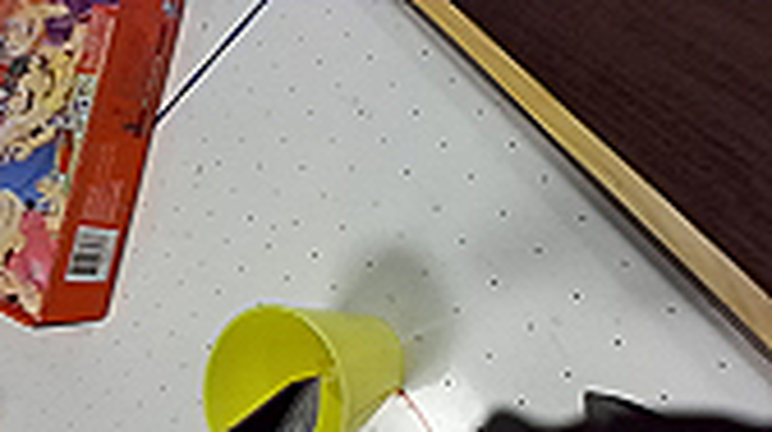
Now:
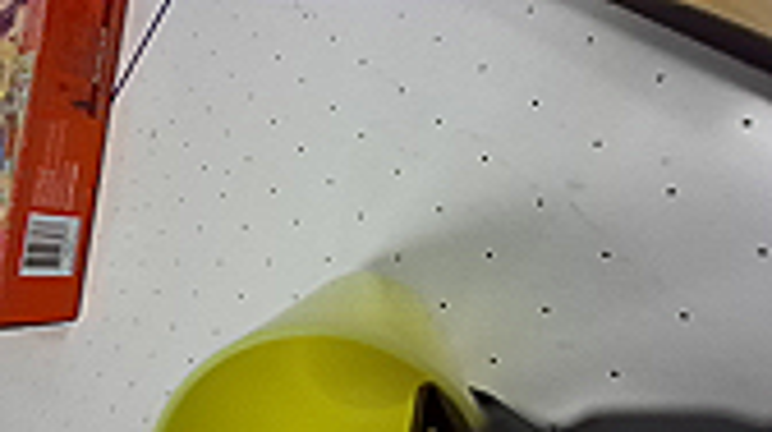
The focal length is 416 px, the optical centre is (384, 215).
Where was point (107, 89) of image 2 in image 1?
[153, 112]
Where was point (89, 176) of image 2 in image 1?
[129, 191]
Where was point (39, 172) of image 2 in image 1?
[89, 189]
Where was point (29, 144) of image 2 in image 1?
[84, 164]
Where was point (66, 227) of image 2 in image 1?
[106, 239]
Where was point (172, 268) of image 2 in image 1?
[211, 297]
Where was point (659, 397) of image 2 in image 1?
out of view
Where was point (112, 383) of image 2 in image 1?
[141, 383]
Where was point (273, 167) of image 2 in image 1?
[318, 237]
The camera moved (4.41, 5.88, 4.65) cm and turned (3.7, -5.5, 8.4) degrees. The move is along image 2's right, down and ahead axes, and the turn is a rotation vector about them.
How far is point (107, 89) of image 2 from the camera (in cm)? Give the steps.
Match in image 1: (153, 112)
Lens distortion: small
With the camera's turn undone = (153, 112) rotated by (-3.7, 5.5, -8.4) degrees = (195, 174)
Shift in x = 195 - 107 = 88 px
Pixels from centre = 195 - 384 = -189 px
Depth = (focal length * move right - pixels from centre * move ahead) / shift = (416 * 4.41 - (-189) * 4.65) / 88 = (1834.56 - (-878.85)) / 88 = 2713.41 / 88 = 30.8 cm
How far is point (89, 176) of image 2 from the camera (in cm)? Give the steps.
Match in image 1: (129, 191)
Lens distortion: small
With the camera's turn undone = (129, 191) rotated by (-3.7, 5.5, -8.4) degrees = (182, 251)
Shift in x = 182 - 89 = 93 px
Pixels from centre = 182 - 384 = -202 px
Depth = (focal length * move right - pixels from centre * move ahead) / shift = (416 * 4.41 - (-202) * 4.65) / 93 = (1834.56 - (-939.3)) / 93 = 2773.86 / 93 = 29.8 cm
